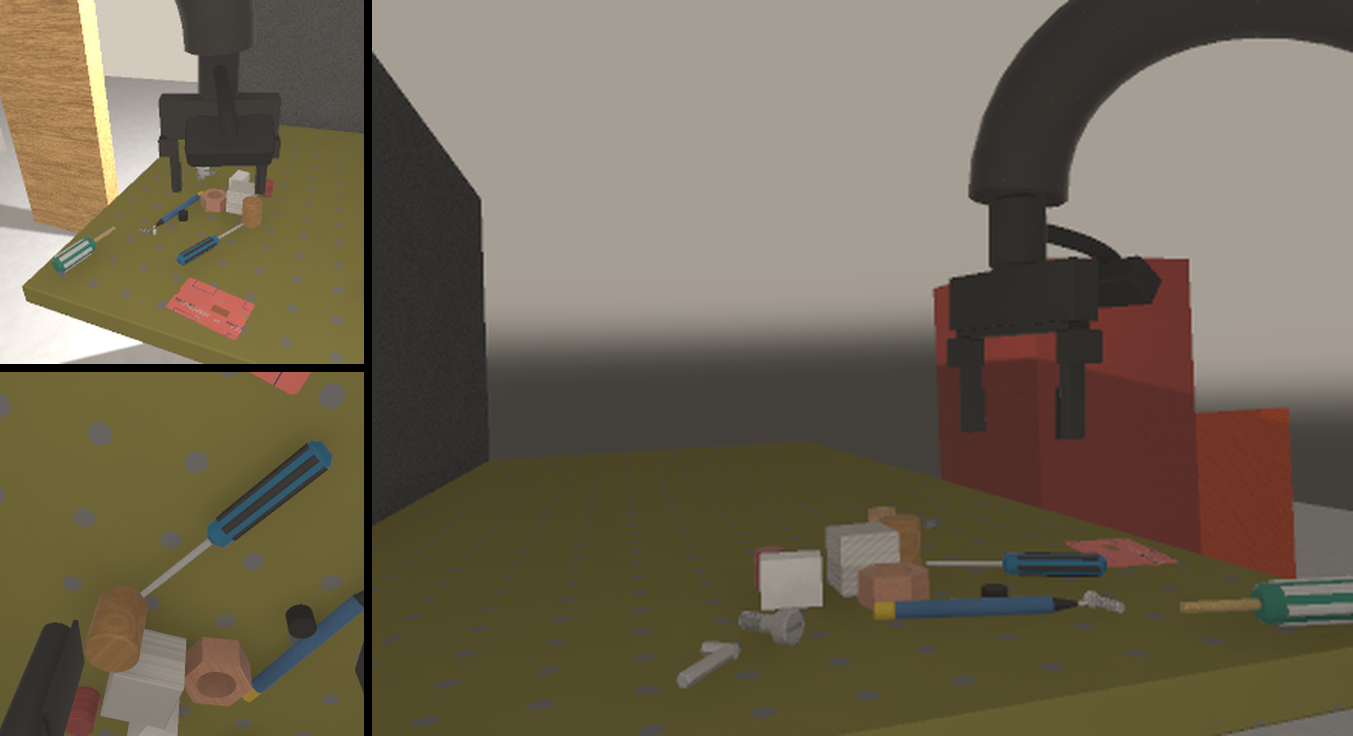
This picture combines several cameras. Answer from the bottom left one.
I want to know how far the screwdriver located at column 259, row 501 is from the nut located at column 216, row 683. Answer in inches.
Around 5.3 inches, point to point.
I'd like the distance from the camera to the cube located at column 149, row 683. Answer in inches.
That's 9.6 inches.
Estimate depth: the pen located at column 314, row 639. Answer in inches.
I'd say 10.3 inches.
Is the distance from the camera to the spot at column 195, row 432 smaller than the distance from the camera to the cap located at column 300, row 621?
yes
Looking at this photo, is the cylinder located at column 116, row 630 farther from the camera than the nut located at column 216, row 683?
no
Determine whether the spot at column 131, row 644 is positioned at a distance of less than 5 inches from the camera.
no
